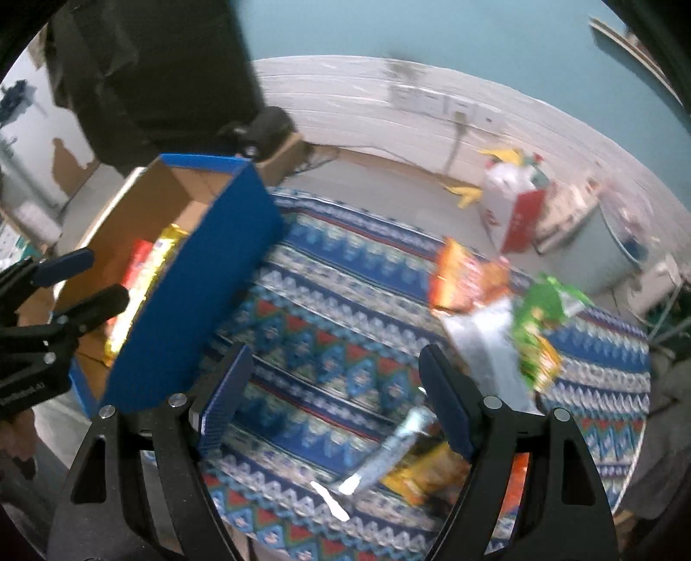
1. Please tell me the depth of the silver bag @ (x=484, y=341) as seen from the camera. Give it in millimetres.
roughly 188 millimetres
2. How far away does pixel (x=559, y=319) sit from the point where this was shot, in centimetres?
roughly 19.6 centimetres
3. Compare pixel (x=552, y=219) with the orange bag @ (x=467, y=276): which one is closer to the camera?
the orange bag @ (x=467, y=276)
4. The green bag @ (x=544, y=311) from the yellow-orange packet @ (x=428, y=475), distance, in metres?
roughly 0.191 metres
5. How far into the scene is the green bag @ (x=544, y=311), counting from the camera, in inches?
roughly 7.9 inches
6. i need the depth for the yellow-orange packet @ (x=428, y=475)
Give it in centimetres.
roughly 18.3 centimetres
